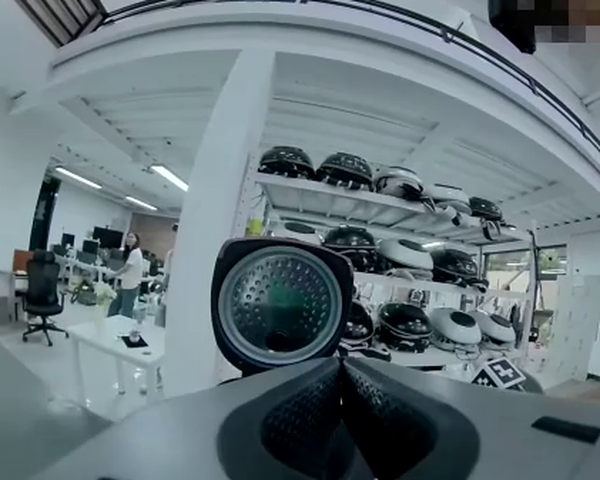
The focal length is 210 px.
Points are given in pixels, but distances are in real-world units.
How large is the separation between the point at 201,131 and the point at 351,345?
288.7 centimetres

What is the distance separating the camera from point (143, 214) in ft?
18.424

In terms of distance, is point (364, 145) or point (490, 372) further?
point (364, 145)

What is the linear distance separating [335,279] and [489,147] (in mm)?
2487

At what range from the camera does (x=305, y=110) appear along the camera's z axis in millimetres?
1951

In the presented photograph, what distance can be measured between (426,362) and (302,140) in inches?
98.49

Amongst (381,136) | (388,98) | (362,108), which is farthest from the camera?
(381,136)

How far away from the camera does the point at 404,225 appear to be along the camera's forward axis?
156.1 centimetres

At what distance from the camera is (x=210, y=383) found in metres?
0.898

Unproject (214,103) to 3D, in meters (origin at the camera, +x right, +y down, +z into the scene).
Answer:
(-0.903, -1.392, 2.009)

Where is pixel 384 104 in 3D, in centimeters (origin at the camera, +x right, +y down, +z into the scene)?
(69.4, -120.8, 164.5)

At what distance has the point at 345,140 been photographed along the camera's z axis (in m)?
2.306

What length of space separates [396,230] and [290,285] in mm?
1506

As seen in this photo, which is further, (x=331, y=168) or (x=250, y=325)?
(x=331, y=168)

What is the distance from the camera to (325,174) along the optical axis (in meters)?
1.114

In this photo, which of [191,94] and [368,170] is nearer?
[368,170]

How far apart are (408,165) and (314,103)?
130.3 cm

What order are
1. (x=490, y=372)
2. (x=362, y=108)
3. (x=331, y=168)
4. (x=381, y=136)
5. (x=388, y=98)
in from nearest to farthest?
(x=490, y=372) < (x=331, y=168) < (x=388, y=98) < (x=362, y=108) < (x=381, y=136)

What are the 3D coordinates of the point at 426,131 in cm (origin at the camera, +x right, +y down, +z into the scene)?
(121.1, -110.6, 179.9)

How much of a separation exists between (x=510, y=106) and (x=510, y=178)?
1.432 m

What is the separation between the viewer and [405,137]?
1.991 m

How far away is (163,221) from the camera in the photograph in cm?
563.6

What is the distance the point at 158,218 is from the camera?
564.0 centimetres
